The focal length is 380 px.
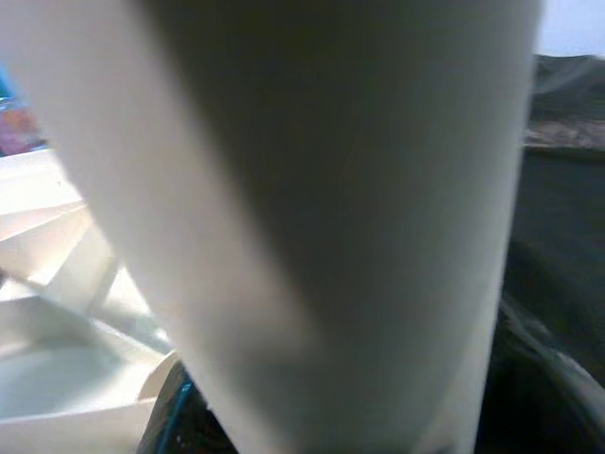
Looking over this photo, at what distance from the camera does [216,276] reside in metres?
0.05

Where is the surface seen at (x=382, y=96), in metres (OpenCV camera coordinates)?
(0.008, -0.013, 0.041)

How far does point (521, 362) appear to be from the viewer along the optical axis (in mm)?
60

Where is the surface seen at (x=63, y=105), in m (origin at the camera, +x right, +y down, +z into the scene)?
(-0.029, -0.014, 0.047)

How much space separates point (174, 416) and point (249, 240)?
34 mm

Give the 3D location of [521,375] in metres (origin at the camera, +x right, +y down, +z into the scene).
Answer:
(0.035, 0.024, 0.060)

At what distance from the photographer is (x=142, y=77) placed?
1.64 inches

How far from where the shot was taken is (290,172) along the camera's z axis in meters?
0.04

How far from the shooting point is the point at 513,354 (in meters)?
0.06

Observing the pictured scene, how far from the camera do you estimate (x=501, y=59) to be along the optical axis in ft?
0.14

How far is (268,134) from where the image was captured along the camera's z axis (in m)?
0.04

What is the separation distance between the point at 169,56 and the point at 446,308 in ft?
0.16

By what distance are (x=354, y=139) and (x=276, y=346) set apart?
30 millimetres

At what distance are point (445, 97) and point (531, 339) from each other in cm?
4.2

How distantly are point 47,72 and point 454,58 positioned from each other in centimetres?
4.7

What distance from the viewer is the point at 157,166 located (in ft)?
0.15

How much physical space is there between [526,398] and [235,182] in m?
0.06

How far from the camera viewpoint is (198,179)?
46mm
